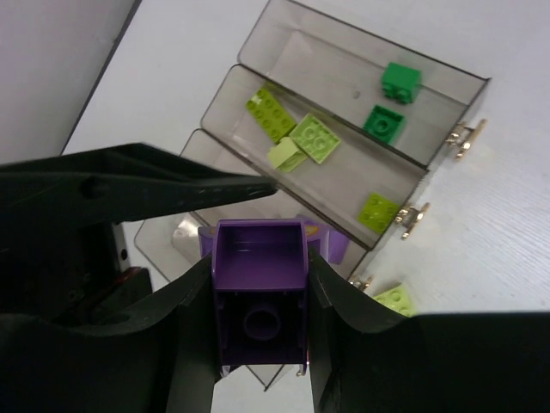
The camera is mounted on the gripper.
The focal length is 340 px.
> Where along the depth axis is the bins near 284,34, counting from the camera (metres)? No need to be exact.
The camera is 0.38 metres from the bins near 284,34.
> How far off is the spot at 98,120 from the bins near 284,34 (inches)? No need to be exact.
13 inches or so.
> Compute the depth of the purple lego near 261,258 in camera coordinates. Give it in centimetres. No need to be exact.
It's roughly 13 centimetres from the lens.
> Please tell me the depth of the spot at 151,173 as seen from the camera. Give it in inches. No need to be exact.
Looks like 6 inches.
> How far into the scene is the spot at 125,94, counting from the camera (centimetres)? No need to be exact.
It's about 51 centimetres away.
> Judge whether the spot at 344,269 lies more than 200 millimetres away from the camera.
Yes.
